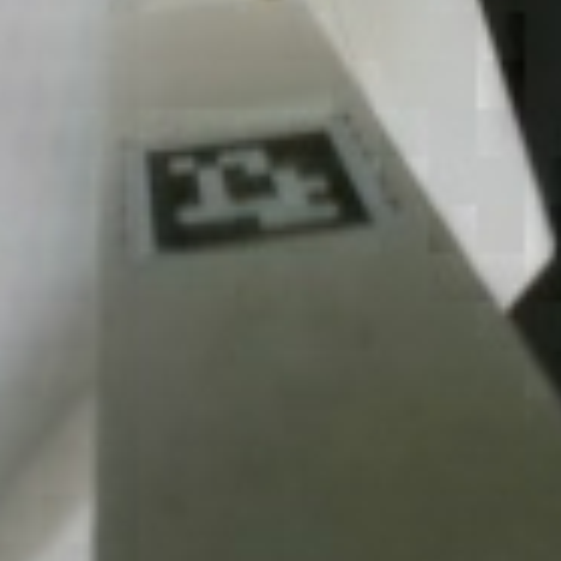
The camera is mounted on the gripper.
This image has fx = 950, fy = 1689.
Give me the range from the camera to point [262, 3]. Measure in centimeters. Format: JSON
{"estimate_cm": 15.6}
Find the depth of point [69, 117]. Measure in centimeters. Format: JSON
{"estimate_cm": 17.9}
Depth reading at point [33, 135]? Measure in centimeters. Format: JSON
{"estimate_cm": 17.9}
